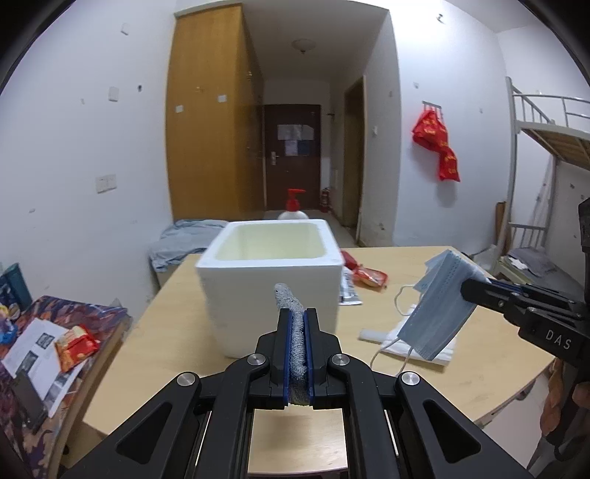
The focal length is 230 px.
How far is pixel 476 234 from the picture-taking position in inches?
71.53

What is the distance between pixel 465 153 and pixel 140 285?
2784 mm

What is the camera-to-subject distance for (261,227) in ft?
1.30

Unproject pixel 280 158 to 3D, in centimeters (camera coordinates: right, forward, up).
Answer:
(-29.1, 389.5, 179.9)

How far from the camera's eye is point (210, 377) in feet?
0.24

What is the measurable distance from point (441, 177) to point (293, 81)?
3344 mm

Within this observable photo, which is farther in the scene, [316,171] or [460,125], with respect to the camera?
[316,171]

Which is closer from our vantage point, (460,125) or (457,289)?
(457,289)

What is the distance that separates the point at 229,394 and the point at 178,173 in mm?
1898

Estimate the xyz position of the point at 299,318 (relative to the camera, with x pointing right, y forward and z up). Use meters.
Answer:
(0.002, 0.120, -0.033)

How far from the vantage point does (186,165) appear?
1.54m

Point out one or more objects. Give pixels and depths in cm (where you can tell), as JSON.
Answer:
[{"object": "foam box", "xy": [273, 265], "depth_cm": 24.8}, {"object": "grey sock", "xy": [295, 332]}]

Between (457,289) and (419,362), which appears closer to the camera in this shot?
(457,289)

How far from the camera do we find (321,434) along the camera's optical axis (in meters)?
0.20

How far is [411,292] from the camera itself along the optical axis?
0.47m

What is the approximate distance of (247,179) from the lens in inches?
86.71

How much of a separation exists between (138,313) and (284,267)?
137.7 centimetres

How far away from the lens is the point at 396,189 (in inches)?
65.22
